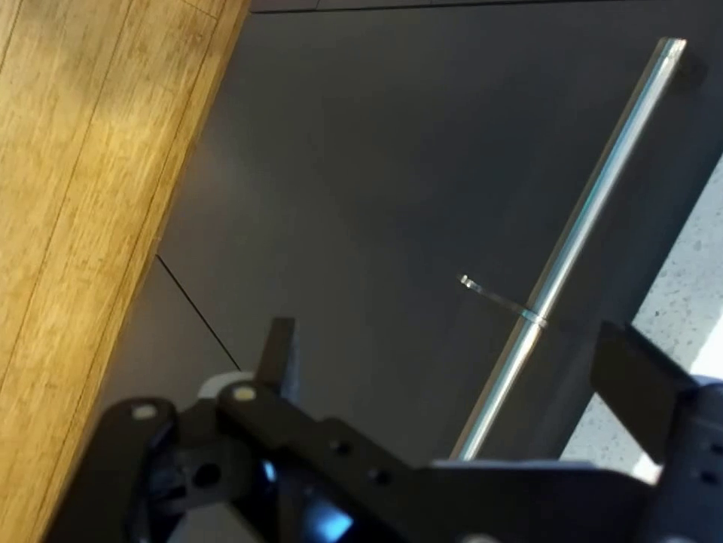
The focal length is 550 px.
> Estimate depth: the handle seen at x=565, y=265. Answer in a sentence.
The camera is separated from the handle seen at x=565, y=265 by 30.6 centimeters.
> How far back from the lens is the surface at x=690, y=50? Answer in a sentence.
The distance from the camera to the surface at x=690, y=50 is 31.9 centimeters.
> depth check: the surface at x=282, y=410 beyond the surface at x=320, y=85? Return a boolean.
false
> What's the camera-distance offset of the surface at x=141, y=245 beyond the surface at x=255, y=144? Answer in a sentence.
The distance from the camera to the surface at x=141, y=245 exceeds that to the surface at x=255, y=144 by 27.5 centimeters.
> What is the depth value of the surface at x=367, y=164? Answer in a sentence.
Seen from the camera, the surface at x=367, y=164 lies at a depth of 52.5 centimeters.
> Let me know the depth of the surface at x=446, y=104. Answer in a sentence.
The surface at x=446, y=104 sits 46.2 centimeters from the camera.
